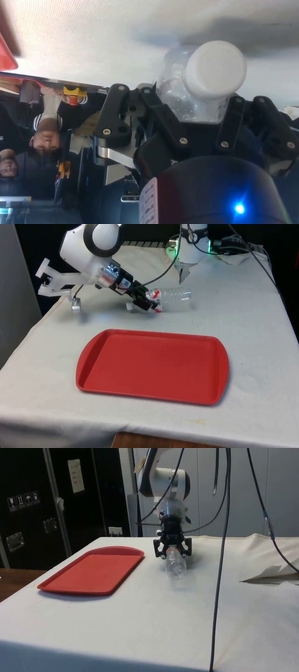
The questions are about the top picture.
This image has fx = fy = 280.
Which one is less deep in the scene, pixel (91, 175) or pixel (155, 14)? pixel (155, 14)
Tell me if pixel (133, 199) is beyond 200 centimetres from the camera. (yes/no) no
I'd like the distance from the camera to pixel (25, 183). approx. 420.3 centimetres
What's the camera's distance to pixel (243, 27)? approx. 17.8 centimetres
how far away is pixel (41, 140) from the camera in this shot approx. 183.6 centimetres
